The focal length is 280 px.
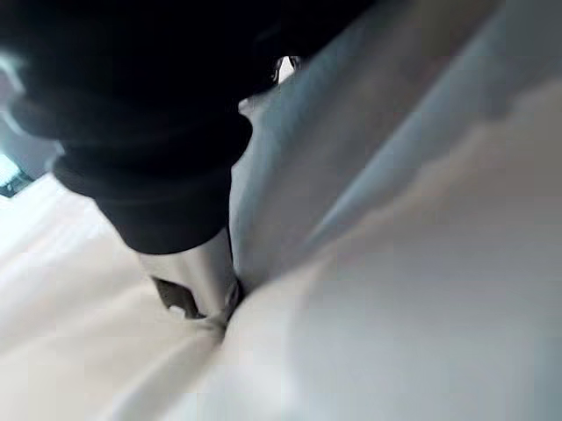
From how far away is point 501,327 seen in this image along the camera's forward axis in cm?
10.1

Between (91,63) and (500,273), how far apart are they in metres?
0.170

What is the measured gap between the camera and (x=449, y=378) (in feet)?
0.335

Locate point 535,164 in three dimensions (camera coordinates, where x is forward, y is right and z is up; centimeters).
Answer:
(11.8, 11.5, 2.6)

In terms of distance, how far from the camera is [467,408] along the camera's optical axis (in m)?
0.096

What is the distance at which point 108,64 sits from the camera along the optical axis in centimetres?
9.9

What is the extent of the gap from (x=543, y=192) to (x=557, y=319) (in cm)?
5.1

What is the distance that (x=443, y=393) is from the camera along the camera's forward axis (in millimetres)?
101

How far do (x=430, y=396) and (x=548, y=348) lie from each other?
0.042 meters

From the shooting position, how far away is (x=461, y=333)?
0.105 metres

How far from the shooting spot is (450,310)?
111 millimetres

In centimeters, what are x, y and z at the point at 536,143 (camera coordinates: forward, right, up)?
(12.2, 12.0, 3.6)

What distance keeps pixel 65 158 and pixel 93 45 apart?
0.162 ft

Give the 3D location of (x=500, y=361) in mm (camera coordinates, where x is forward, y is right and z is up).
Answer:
(96, 81, -48)

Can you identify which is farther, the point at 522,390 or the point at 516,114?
the point at 516,114

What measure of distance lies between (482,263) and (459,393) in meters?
0.050

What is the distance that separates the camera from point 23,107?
0.107m

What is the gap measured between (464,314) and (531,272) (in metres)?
0.029

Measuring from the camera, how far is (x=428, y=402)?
0.338 feet

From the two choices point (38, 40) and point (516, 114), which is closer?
point (38, 40)
